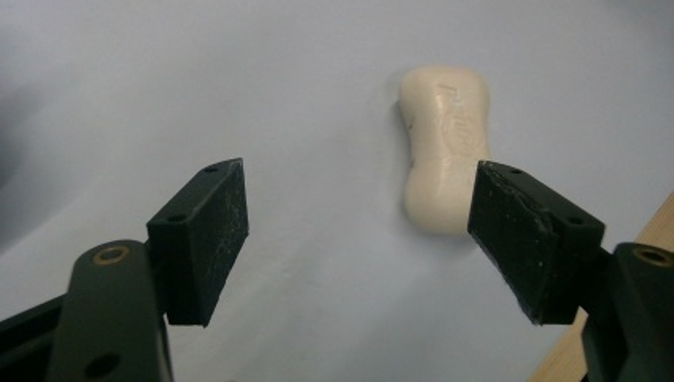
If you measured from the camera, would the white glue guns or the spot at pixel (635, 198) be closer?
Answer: No white glue guns in view.
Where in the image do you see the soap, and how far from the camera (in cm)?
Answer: (444, 144), 17.0cm
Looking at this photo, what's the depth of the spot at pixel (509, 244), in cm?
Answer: Roughly 8.8cm.
